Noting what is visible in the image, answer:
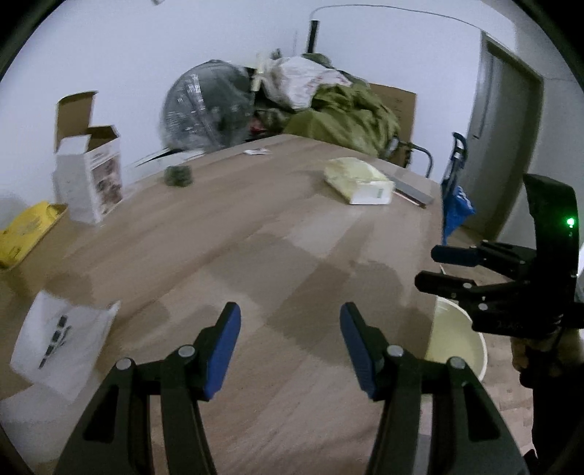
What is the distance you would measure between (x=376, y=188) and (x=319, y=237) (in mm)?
162

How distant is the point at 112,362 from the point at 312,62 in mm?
1229

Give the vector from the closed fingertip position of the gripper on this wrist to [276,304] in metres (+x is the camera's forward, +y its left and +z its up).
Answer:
(0.078, 0.012, -0.018)

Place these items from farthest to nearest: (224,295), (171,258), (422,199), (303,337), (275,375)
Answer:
1. (422,199)
2. (171,258)
3. (224,295)
4. (303,337)
5. (275,375)

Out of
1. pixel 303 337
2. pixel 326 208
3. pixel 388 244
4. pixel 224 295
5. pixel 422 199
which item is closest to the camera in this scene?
pixel 303 337

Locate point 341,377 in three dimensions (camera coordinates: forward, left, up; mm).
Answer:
(156, -42, -103)

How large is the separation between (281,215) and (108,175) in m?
0.304

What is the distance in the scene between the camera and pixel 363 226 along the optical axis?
1.091ft

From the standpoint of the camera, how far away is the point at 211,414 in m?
0.121

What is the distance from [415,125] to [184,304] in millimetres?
2112

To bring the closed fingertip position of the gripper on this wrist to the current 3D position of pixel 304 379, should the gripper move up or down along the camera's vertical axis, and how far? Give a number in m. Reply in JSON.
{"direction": "down", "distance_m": 0.066}

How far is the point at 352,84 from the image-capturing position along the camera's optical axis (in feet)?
3.591

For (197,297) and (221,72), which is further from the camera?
(221,72)

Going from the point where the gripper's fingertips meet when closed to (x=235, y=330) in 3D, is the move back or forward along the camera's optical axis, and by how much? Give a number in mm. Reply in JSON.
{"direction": "back", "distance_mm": 23}

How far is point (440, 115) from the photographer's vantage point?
4.464 feet

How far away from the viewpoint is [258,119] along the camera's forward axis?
0.872m

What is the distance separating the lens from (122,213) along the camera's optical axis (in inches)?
11.74

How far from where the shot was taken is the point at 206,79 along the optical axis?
0.582 m

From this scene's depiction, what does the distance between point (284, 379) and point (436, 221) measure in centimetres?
41.1

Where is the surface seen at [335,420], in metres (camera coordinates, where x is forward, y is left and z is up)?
(0.126, -0.034, -0.126)

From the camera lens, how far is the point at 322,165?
1.743 ft

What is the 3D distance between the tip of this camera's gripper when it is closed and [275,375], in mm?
68

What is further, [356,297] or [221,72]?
[221,72]

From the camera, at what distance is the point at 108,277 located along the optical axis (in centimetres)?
19.8

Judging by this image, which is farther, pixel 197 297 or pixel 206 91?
pixel 206 91

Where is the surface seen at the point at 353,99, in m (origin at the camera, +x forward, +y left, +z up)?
(0.816, -0.289, 0.674)

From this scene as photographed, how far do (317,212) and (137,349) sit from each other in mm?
305
